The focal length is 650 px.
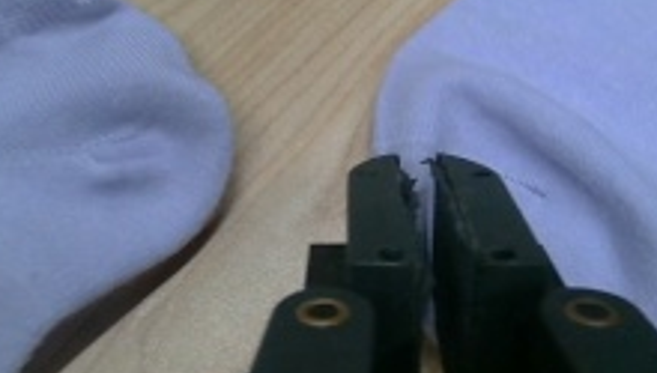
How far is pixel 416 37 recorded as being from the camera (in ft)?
0.437

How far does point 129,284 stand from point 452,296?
61mm

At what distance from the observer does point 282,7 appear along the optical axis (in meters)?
0.138

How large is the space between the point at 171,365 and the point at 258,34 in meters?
0.068

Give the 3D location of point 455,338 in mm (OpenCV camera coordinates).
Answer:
(16, 19, 80)

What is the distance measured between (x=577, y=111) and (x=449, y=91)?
0.022 meters

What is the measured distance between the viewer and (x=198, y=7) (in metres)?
0.138

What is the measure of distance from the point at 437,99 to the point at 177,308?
57mm

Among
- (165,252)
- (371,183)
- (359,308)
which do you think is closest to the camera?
(359,308)

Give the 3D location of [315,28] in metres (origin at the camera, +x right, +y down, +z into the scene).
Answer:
(-0.003, -0.033, 0.136)

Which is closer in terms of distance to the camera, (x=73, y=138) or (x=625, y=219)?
(x=625, y=219)

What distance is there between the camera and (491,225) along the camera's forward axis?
0.261ft

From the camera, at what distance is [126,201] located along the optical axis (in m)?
0.119

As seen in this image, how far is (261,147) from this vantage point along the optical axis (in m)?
0.126

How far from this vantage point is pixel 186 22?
136 mm

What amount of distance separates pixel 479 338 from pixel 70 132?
0.083 metres

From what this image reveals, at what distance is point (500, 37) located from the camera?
0.118 meters

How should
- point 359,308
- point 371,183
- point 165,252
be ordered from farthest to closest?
point 165,252 > point 371,183 > point 359,308

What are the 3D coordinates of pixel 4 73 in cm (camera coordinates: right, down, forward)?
(-6.2, -2.2, 12.5)

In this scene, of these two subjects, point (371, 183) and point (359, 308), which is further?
point (371, 183)

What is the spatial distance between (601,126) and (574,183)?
0.013 m

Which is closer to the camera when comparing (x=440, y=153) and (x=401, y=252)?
(x=401, y=252)

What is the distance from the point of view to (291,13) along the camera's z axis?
0.137 metres
